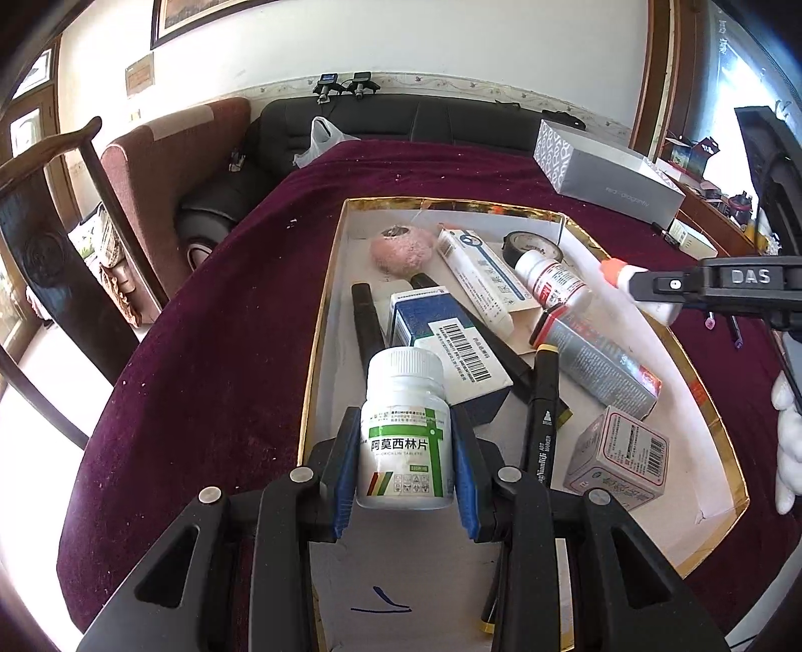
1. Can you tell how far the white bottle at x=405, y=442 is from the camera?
about 9.4 centimeters
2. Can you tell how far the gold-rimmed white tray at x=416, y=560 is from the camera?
about 10.6 centimeters
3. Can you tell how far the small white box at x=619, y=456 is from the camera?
about 10.5 centimeters
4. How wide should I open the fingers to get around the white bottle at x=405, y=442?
about 3.1 centimeters
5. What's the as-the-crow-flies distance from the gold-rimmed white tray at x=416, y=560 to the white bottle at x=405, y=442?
about 6.2 centimeters
